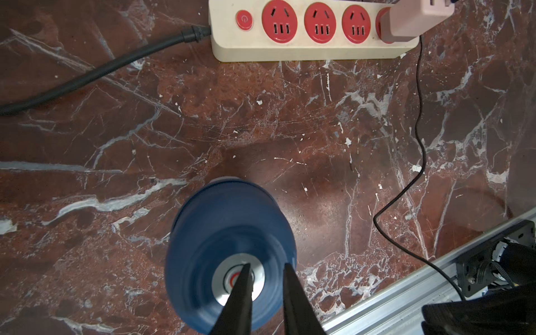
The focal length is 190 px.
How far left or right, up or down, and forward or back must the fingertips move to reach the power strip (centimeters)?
left by 1 cm / up by 11 cm / forward by 15 cm
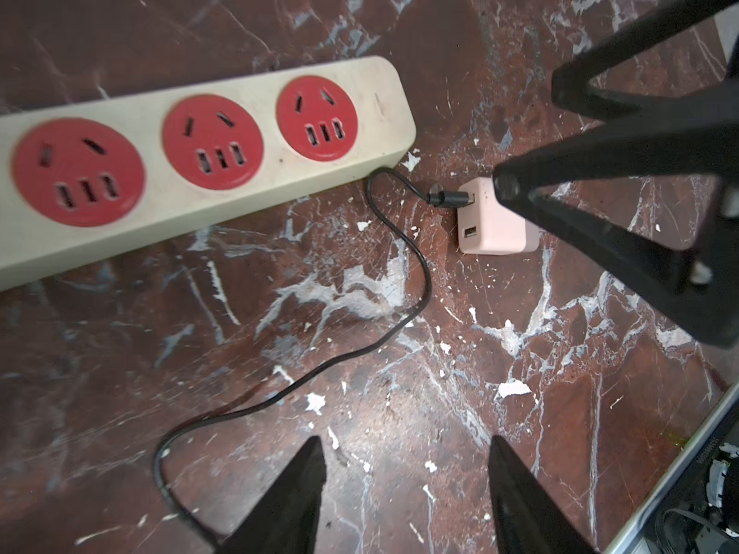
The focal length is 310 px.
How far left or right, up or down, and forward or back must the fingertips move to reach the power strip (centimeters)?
left by 12 cm / up by 5 cm / forward by 4 cm
